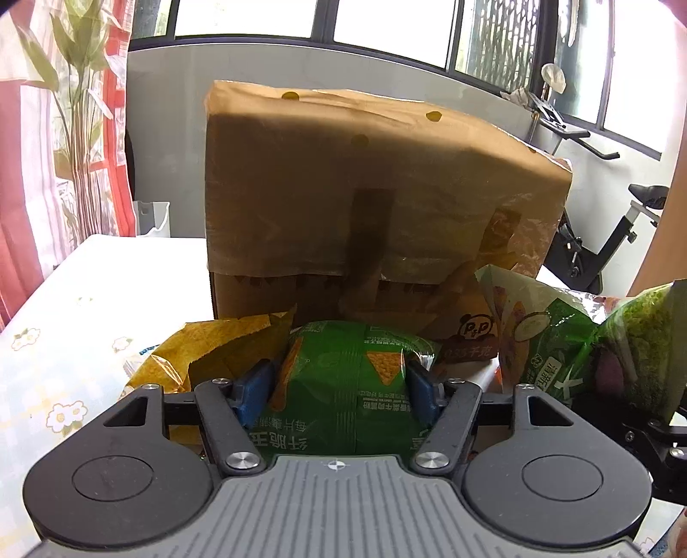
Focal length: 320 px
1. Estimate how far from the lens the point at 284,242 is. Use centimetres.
21.9 centimetres, roughly.
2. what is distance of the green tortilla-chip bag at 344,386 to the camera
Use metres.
I'd estimate 0.125 metres.
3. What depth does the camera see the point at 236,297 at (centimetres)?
Looks like 23.9 centimetres.
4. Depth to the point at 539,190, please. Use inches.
It's roughly 8.6 inches from the lens.
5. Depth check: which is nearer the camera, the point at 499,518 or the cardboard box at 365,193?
The point at 499,518 sits closer.
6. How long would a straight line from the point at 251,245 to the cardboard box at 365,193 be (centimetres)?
approx 8.6 centimetres
